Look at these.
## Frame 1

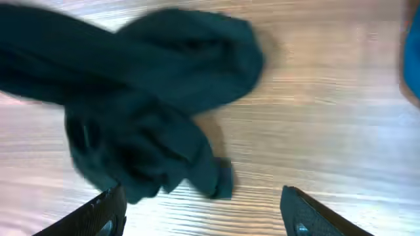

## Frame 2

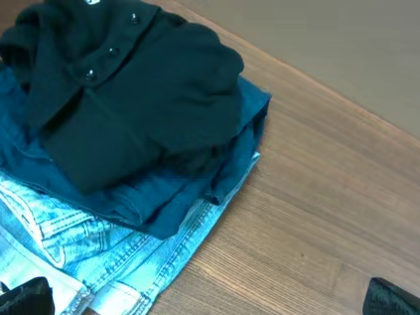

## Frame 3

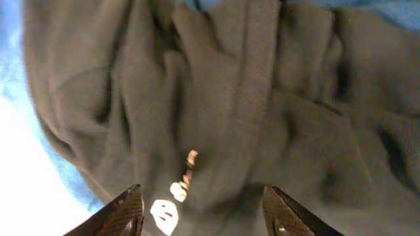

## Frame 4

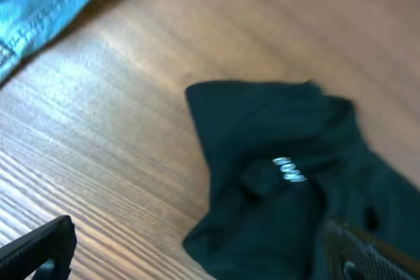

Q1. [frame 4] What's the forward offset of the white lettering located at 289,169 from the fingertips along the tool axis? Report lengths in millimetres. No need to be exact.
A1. ~142 mm

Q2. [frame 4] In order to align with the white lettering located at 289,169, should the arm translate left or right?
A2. Right

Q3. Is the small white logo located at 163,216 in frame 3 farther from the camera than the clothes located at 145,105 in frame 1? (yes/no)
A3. No

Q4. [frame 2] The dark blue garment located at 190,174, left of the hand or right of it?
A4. Left

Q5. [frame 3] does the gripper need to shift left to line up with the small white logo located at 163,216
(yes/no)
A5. Yes

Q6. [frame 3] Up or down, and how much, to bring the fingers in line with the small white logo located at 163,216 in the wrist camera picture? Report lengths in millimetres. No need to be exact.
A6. 26 mm down

